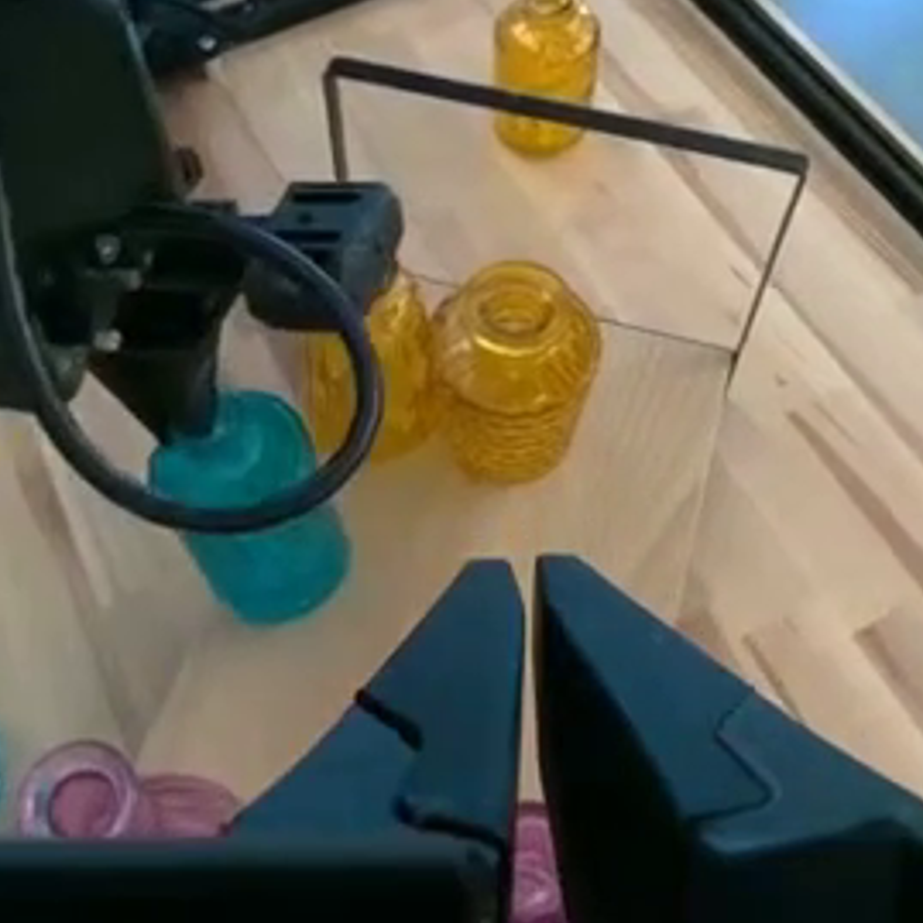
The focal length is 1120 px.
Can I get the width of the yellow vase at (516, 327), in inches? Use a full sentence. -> The real width of the yellow vase at (516, 327) is roughly 2.5 inches.
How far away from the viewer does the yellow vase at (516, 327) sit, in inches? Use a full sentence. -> The yellow vase at (516, 327) sits 17.5 inches from the camera.
